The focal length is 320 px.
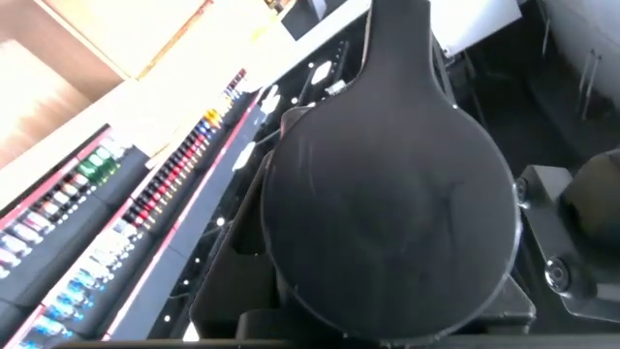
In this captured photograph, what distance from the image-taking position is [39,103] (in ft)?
2.488

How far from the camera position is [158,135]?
924mm

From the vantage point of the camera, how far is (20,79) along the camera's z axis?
0.745m

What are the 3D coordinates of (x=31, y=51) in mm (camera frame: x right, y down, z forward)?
(-691, -301, 787)

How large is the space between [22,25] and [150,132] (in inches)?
14.13

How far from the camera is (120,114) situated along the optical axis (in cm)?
89.9

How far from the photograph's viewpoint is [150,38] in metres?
0.723

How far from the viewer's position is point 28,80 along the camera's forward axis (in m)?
0.757

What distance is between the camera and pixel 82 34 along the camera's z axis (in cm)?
74.4

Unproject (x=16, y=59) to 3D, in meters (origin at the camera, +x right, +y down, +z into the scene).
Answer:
(-0.696, -0.270, 0.755)

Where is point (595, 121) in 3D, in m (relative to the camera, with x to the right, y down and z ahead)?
(2.678, -0.476, 2.936)

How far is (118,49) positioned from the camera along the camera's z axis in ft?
2.477

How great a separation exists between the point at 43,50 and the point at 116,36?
216 millimetres

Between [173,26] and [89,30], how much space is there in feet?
0.718

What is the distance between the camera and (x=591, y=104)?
3041mm
